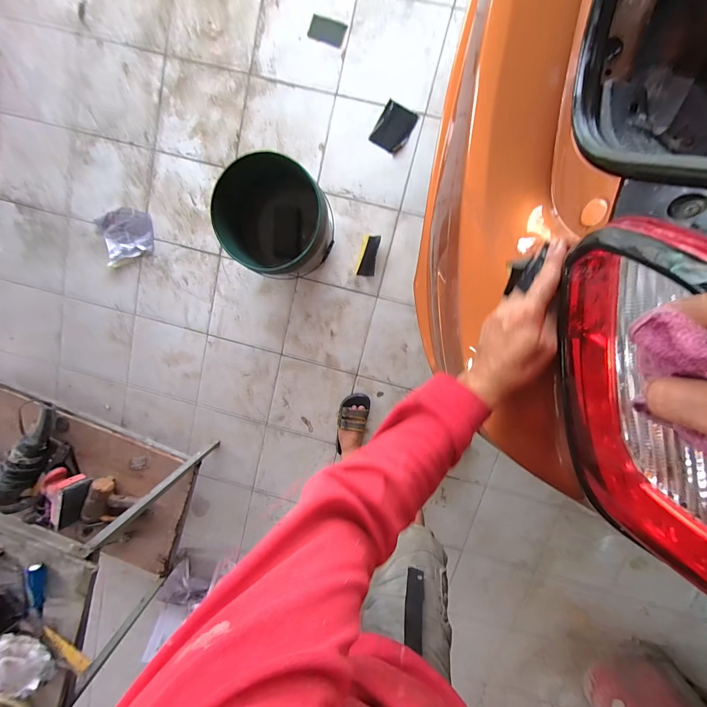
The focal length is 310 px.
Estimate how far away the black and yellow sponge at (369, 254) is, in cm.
109.9
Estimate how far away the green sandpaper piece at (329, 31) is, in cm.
99.1
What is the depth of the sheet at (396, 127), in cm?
101.9
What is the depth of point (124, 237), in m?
1.146
